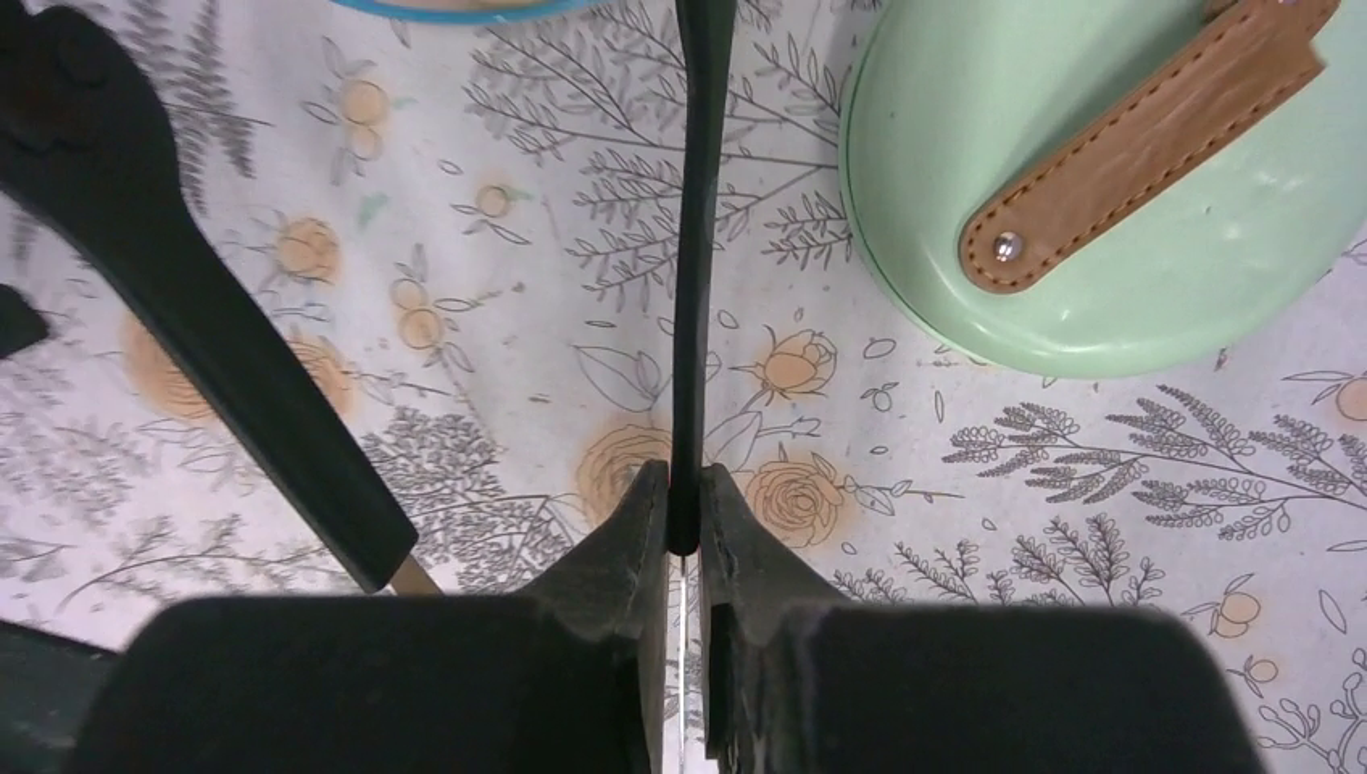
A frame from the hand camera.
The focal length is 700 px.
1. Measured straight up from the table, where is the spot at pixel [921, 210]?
24mm
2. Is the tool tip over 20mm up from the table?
Yes
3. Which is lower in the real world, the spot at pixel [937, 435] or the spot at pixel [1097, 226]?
The spot at pixel [937, 435]
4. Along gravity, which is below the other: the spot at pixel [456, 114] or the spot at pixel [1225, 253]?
The spot at pixel [456, 114]
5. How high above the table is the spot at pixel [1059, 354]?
23mm
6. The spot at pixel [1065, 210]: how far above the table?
30mm
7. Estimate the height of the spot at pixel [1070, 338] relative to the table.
24mm
